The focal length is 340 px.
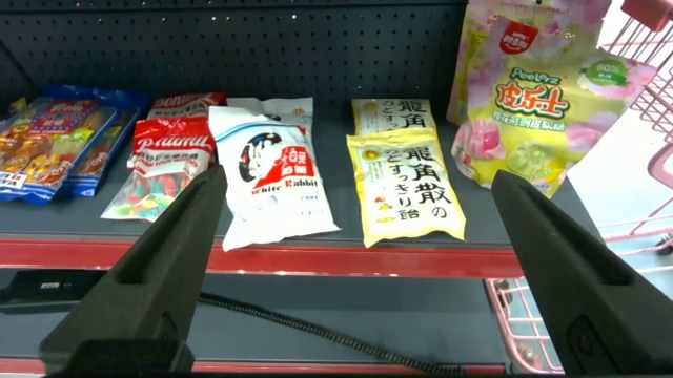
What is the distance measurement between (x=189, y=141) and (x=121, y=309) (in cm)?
38.5

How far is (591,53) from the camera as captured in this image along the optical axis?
31.6 cm

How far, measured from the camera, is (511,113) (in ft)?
1.153

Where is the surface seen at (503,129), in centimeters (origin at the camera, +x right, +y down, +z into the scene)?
(17.6, -6.9, 36.4)

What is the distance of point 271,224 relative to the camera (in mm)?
344

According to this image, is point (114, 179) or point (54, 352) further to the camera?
point (114, 179)

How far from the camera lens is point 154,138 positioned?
0.430 m

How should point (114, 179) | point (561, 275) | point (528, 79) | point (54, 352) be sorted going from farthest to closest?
point (114, 179) > point (528, 79) > point (561, 275) > point (54, 352)

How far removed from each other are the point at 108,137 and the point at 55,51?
146 millimetres

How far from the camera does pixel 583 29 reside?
1.230 ft

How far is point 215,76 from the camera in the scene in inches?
19.25

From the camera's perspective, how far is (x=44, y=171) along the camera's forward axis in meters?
0.395

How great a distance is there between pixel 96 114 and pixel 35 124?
0.071 metres

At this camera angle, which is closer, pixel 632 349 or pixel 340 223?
pixel 632 349

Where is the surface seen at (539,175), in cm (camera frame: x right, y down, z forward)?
(22.1, -2.1, 37.4)

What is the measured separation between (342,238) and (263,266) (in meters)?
0.086

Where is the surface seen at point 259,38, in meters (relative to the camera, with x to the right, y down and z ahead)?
(-0.099, -0.203, 0.446)

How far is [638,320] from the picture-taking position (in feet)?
0.231

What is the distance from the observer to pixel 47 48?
46.7cm

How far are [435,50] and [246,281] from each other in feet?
1.666

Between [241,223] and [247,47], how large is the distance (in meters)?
0.251

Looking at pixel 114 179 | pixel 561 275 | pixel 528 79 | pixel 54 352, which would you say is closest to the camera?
pixel 54 352

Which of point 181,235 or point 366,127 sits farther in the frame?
point 366,127
